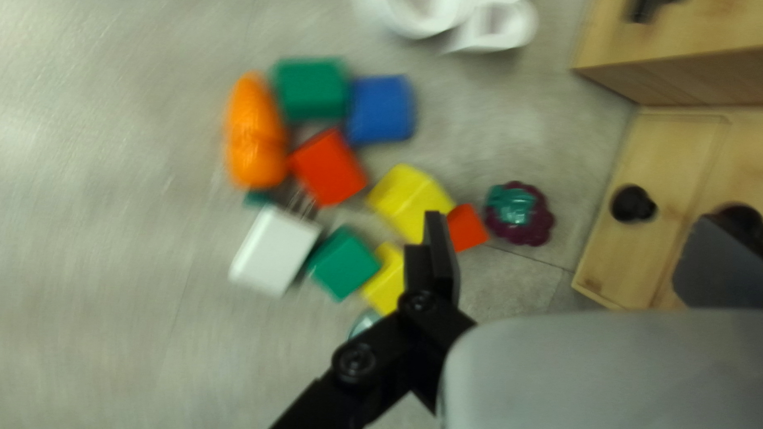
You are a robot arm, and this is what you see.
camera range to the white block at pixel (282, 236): 10.8 in
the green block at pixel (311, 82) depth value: 9.8 in
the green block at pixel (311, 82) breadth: 1.7 in
